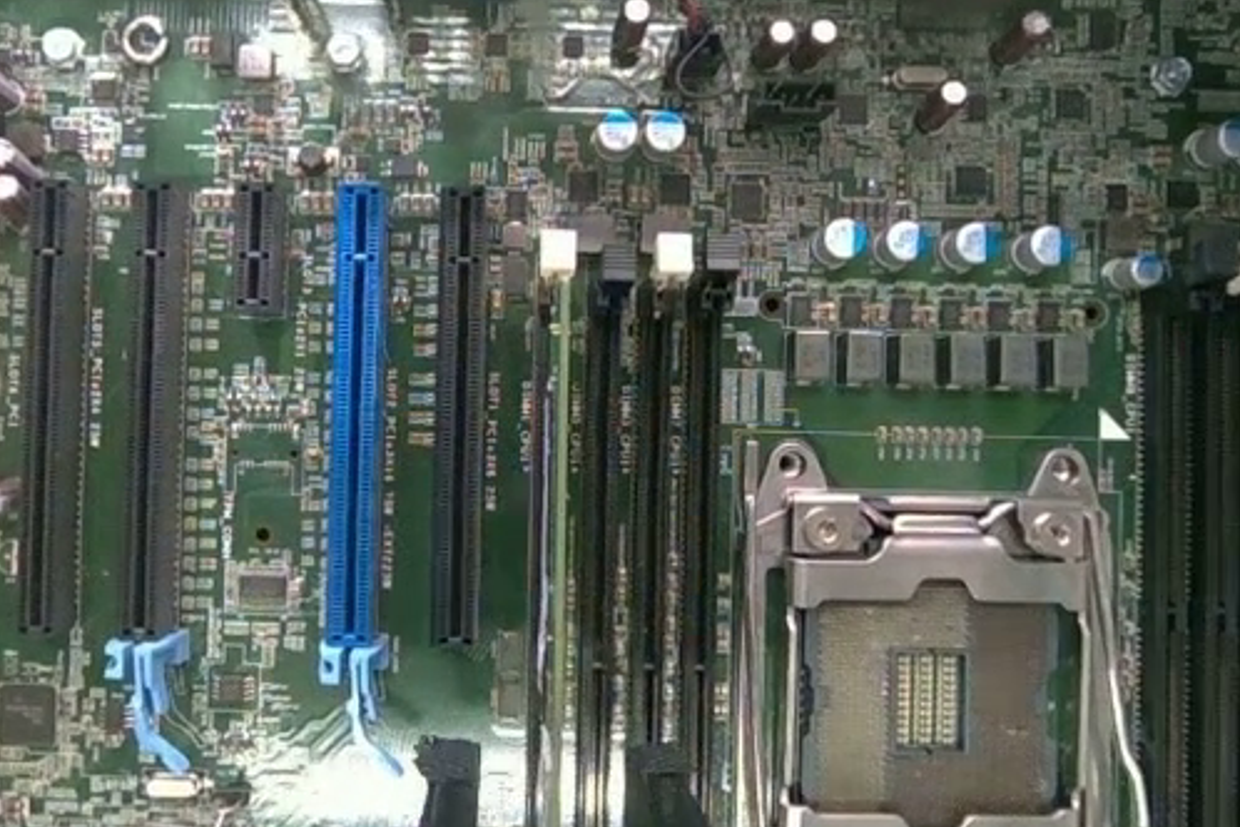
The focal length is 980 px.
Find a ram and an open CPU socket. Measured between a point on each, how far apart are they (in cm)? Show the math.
Ram: pixel (558, 546), depth ≈ 19.5 cm
Open CPU socket: pixel (932, 671), depth ≈ 19.8 cm
Gap in the image plane ≈ 8.0 cm
Depth gap = 19.8 - 19.5 = 0.3 cm
Straight-line distance = sqrt(gap in the image plane^2 + depth gap^2) = sqrt(8.0^2 + 0.3^2) = 8.0 cm
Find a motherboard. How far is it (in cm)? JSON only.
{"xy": [257, 472], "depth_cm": 20.2}
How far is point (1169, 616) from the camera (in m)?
0.197
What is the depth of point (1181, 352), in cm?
20.0
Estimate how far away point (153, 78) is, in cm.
20.4
